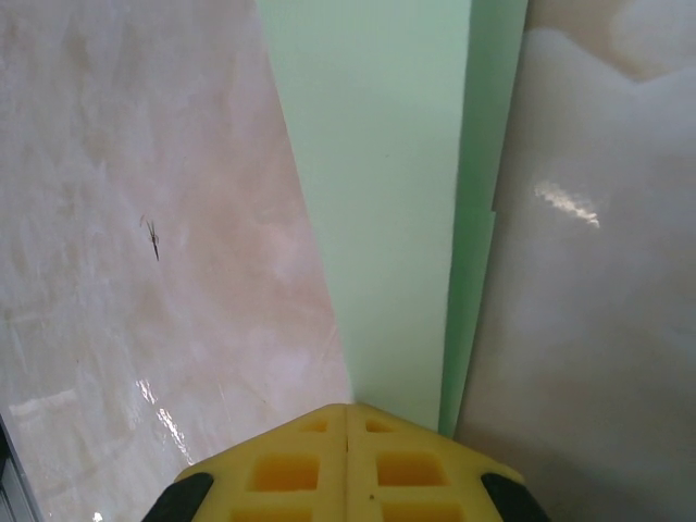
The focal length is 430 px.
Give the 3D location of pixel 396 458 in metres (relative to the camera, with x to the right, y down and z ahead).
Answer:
(0.008, 0.032, 0.070)

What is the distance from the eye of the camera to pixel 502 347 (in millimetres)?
76

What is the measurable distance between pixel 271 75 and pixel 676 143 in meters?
0.09

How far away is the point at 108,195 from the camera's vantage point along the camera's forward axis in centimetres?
15.9

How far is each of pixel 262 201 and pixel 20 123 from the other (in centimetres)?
18.1

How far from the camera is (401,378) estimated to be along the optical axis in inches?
3.30

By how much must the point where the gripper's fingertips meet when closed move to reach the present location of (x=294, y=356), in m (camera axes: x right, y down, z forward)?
(-0.014, -0.013, 0.012)

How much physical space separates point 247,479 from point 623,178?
2.86 inches

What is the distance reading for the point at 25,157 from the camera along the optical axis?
20.8 cm

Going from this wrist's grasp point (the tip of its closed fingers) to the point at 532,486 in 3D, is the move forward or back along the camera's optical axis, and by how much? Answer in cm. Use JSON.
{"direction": "back", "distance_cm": 1.9}

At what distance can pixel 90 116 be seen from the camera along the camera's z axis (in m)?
0.17

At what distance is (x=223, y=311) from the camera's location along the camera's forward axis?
121mm

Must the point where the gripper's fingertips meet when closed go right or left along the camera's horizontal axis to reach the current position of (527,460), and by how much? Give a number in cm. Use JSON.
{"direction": "right", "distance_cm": 3.1}

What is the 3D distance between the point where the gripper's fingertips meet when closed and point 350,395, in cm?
0.7

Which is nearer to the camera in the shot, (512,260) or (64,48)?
(512,260)

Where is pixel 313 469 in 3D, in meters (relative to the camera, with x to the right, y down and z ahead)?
(-0.006, 0.034, 0.070)

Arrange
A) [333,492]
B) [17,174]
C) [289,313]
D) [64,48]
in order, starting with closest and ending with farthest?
[333,492]
[289,313]
[64,48]
[17,174]

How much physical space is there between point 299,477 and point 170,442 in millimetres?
87

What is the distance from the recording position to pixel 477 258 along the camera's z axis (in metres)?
0.07

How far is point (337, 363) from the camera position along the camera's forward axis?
0.10 metres

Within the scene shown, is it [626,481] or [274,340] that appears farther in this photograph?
[274,340]

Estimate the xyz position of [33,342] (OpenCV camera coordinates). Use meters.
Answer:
(-0.156, 0.038, 0.209)

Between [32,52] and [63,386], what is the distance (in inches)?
6.11

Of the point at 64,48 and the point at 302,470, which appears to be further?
the point at 64,48

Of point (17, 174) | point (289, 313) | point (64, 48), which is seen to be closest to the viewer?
point (289, 313)

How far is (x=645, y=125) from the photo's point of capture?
63 mm

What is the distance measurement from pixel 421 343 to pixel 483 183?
0.03 metres
